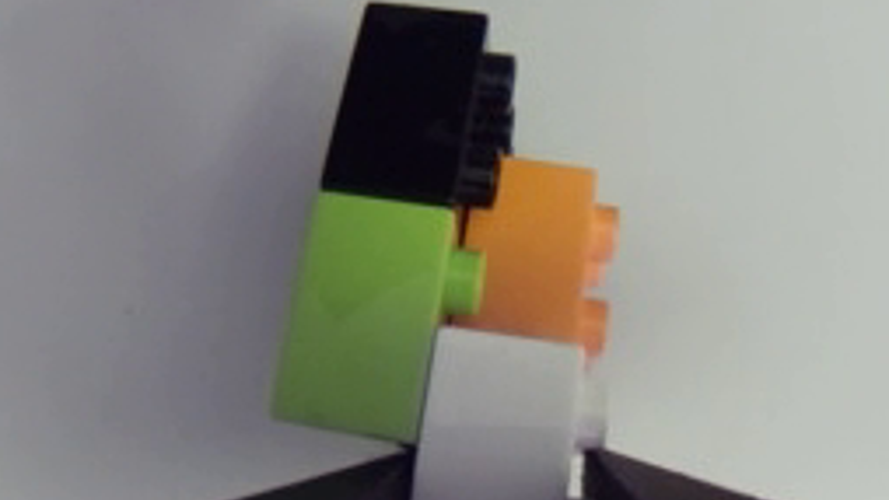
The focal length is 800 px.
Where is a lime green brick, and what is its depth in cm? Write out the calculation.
Location: (390, 277)
Opposite edges: (361, 430), (401, 203)
Size in the image = √((401 - 361)² + (430 - 203)²) = 230 px
Real size ≈ 3.3 cm
Depth = focal length × real size / size in the image = 800 × 3.3 / 230 = 11.5 cm
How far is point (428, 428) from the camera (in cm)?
11.0
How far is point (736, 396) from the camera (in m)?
0.165
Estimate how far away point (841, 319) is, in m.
0.171
